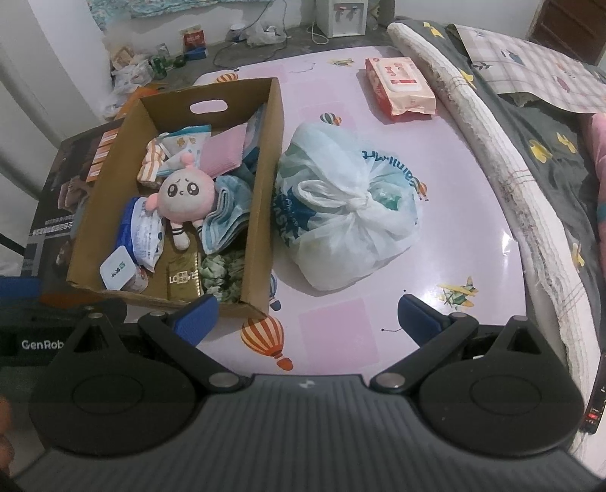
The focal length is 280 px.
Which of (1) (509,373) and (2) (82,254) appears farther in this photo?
(2) (82,254)

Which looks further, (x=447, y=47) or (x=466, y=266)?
(x=447, y=47)

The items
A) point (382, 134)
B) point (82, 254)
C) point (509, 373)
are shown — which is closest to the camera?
point (509, 373)

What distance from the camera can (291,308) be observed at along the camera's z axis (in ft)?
1.279

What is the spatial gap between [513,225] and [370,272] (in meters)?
0.298

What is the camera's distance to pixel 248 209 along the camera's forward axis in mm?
399

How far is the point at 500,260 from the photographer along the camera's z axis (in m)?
0.404

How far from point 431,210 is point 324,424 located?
1.537 feet

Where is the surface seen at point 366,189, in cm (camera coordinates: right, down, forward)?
(7.8, -5.7, 37.3)

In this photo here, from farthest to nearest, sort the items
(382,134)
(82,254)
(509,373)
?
(382,134) > (82,254) > (509,373)

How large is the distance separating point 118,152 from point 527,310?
76.6 centimetres

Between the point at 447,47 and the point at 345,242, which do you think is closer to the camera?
the point at 345,242

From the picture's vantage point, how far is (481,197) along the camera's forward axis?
0.453 meters

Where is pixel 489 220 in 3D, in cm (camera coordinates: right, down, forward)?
(32.7, -2.0, 43.4)

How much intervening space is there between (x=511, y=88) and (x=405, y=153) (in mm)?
414

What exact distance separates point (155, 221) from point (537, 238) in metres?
0.664

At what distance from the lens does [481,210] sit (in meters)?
0.444

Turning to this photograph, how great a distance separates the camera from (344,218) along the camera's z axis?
358 mm

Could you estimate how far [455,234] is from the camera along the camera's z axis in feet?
1.420

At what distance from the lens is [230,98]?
43.5 centimetres

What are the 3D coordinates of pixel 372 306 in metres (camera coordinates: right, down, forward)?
(0.092, 0.107, 0.386)

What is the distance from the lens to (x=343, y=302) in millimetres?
392

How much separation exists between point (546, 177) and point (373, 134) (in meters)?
0.410
